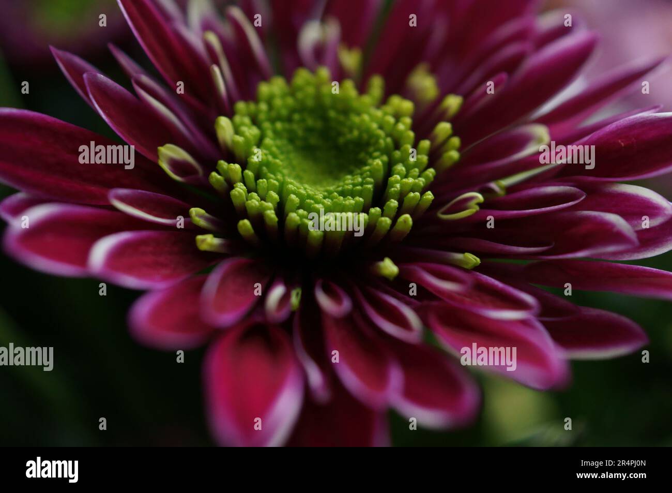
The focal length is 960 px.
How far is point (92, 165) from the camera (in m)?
0.08
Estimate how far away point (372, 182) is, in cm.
8.7
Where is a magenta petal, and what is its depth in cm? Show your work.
Location: (568, 233)
Endpoints: (474, 235), (637, 235)
Span in the image = 637 − 474 = 163 px
True span ≈ 1.3 cm
Depth = focal length × true span / span in the image = 960 × 1.3 / 163 = 7.7 cm
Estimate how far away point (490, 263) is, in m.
0.08
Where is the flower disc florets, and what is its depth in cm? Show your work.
Location: (324, 163)
Endpoints: (219, 161), (456, 159)
Span in the image = √((456 − 219)² + (161 − 159)²) = 237 px
True span ≈ 2.2 cm
Depth = focal length × true span / span in the image = 960 × 2.2 / 237 = 8.9 cm
